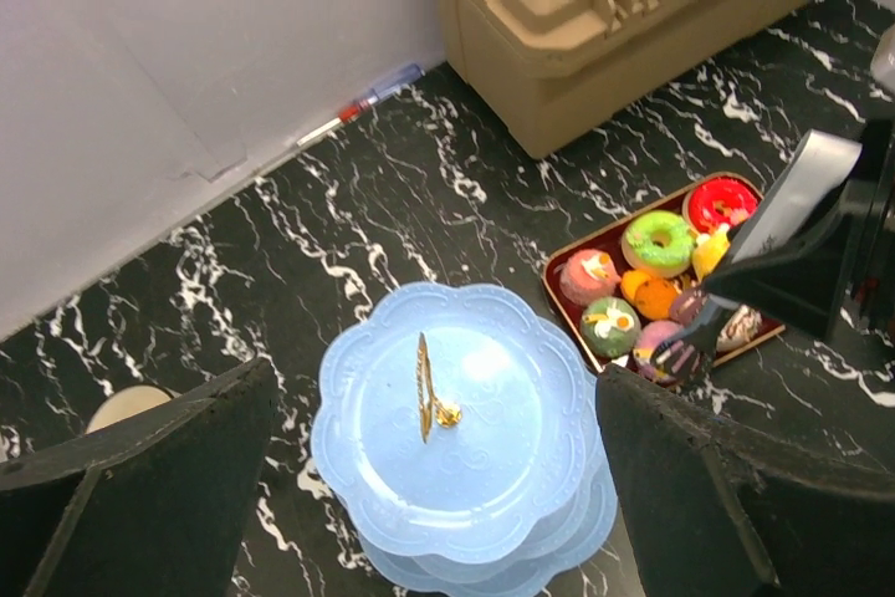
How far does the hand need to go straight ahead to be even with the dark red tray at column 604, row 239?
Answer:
0.323m.
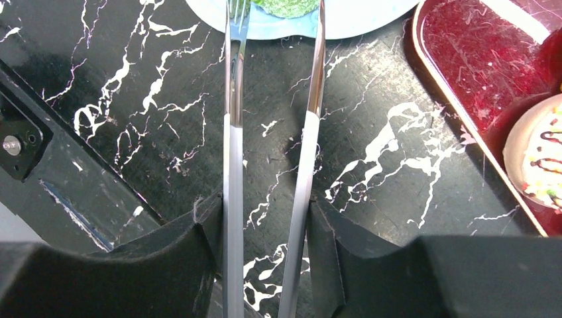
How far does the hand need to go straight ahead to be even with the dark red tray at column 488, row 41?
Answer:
0.085m.
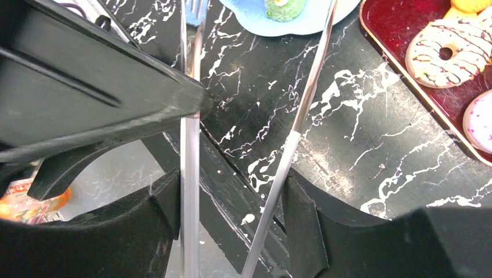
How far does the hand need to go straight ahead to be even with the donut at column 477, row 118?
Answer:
0.089m.
